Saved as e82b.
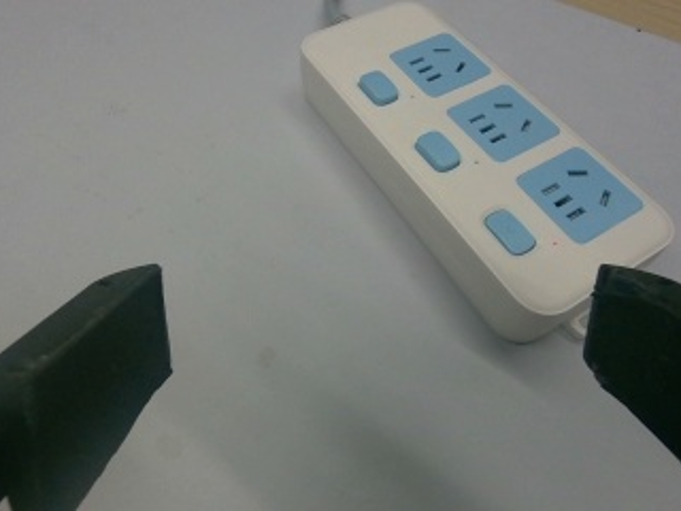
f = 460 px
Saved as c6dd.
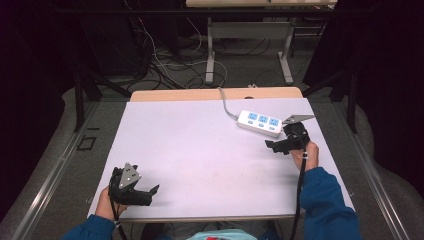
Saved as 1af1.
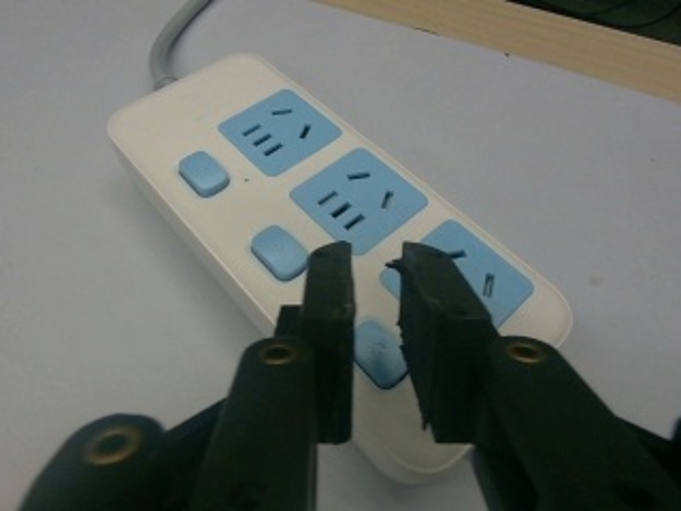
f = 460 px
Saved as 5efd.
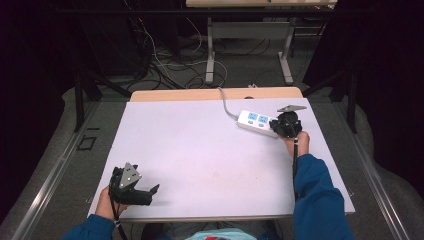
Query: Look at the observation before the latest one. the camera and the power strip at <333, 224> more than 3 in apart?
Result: Yes.
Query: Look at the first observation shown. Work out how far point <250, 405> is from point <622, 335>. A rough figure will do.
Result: Point <250, 405> and point <622, 335> sit about 5 in from each other.
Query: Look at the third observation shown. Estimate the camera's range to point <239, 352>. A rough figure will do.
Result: The range from the camera to point <239, 352> is 6 in.
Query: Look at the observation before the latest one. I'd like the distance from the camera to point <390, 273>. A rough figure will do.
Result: Point <390, 273> lies at roughly 5 in from the camera.
